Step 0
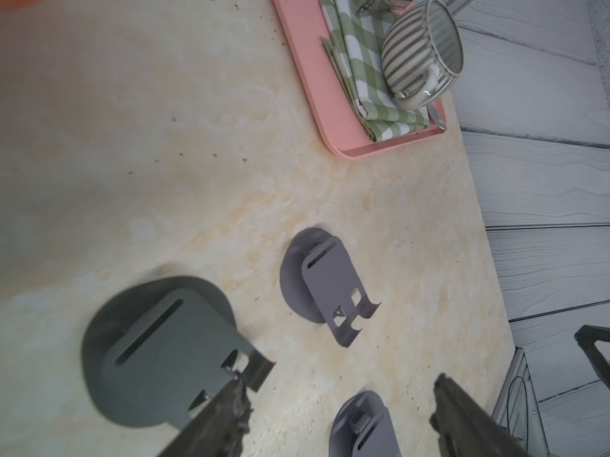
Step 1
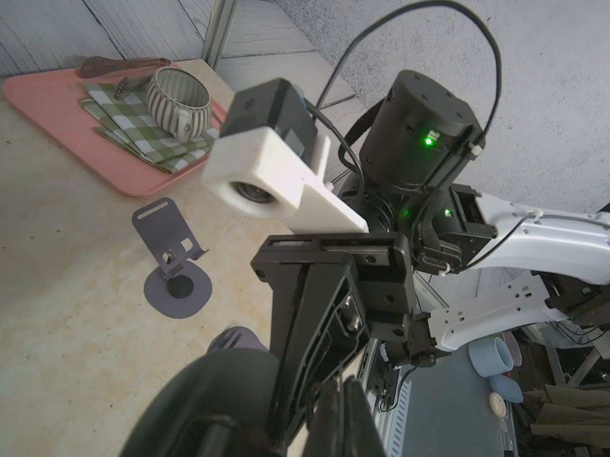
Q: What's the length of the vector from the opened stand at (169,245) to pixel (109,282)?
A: 9 centimeters
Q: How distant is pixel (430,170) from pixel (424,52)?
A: 50 centimeters
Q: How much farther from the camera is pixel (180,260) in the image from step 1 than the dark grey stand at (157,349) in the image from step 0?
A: 20 centimeters
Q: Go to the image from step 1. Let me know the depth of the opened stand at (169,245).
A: 35 centimeters
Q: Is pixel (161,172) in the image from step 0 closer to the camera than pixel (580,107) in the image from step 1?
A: yes
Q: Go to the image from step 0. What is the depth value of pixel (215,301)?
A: 19 centimeters
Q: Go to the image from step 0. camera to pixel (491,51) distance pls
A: 46 centimeters
